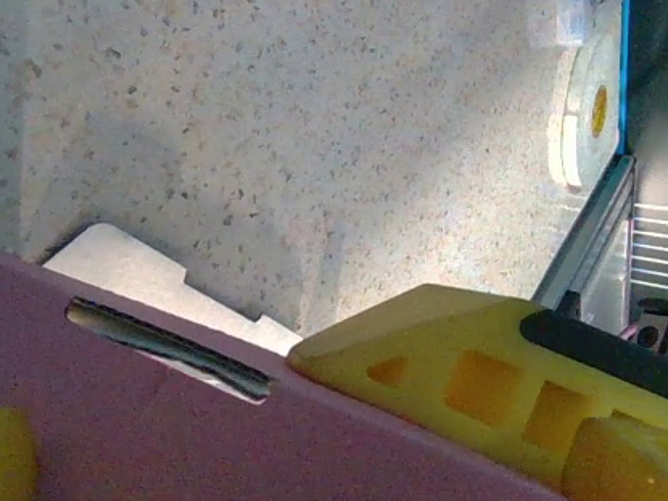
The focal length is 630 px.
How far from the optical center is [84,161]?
0.503ft

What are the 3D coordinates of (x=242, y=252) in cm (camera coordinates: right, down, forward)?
(-3.1, 0.0, 20.8)

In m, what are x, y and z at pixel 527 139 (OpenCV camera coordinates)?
(0.125, -0.073, 0.413)

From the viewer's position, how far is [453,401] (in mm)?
103

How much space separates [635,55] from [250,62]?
1.813 ft

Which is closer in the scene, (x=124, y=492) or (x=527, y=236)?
(x=124, y=492)

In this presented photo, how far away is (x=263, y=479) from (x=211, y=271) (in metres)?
0.117

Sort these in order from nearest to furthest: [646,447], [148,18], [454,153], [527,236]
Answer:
[646,447], [148,18], [454,153], [527,236]

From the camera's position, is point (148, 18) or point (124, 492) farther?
point (148, 18)

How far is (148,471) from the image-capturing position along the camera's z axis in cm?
9.1

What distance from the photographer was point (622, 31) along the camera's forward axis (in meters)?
0.603

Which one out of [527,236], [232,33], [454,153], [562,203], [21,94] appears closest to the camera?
[21,94]

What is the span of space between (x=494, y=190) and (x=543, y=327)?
0.290 meters

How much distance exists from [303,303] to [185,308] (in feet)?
0.204

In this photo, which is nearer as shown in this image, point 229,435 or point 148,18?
point 229,435

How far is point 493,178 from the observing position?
37.6 centimetres

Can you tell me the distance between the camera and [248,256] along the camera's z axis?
0.694 feet

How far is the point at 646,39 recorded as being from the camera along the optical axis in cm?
61.1

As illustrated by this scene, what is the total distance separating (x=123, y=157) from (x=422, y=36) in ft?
0.545

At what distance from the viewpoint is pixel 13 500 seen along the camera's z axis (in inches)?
3.44

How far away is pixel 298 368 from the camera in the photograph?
10.1 cm

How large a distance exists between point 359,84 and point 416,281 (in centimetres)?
11.3

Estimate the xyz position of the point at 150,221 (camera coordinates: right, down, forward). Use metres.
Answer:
(-0.052, -0.008, 0.174)
